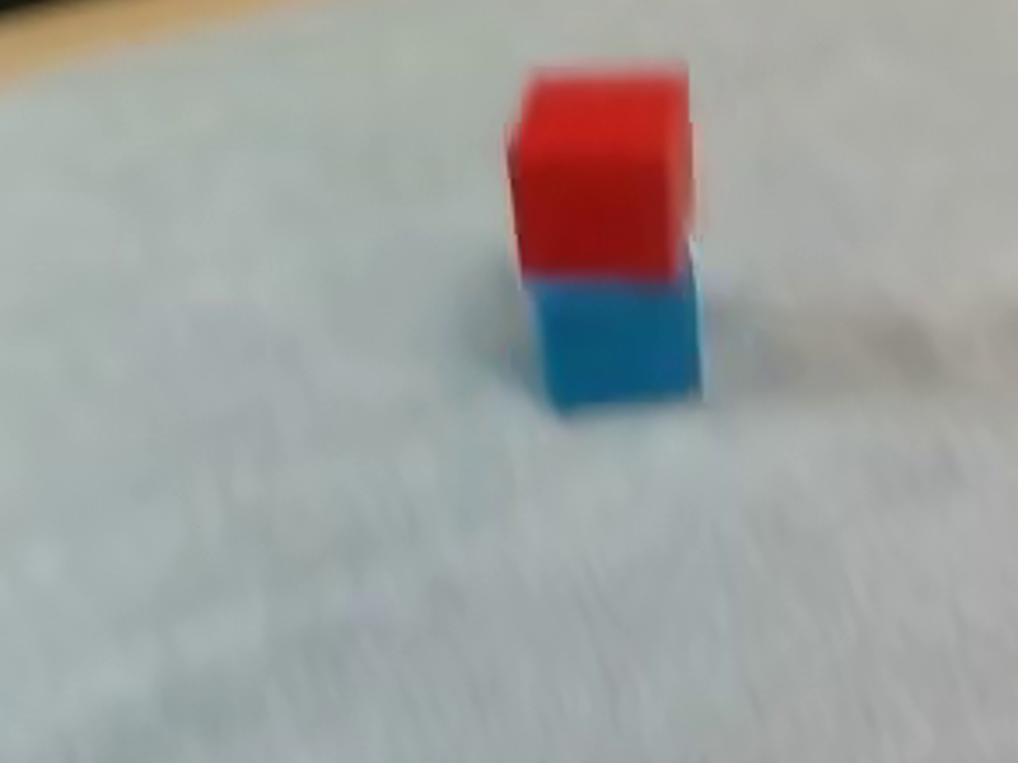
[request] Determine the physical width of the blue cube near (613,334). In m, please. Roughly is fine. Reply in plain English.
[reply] The breadth of the blue cube near (613,334) is about 0.04 m.
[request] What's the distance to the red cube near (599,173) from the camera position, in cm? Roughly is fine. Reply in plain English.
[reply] The camera is separated from the red cube near (599,173) by 50 cm.
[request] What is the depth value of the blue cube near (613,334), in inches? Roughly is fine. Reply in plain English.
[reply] The blue cube near (613,334) appears at a camera distance of 21 in.
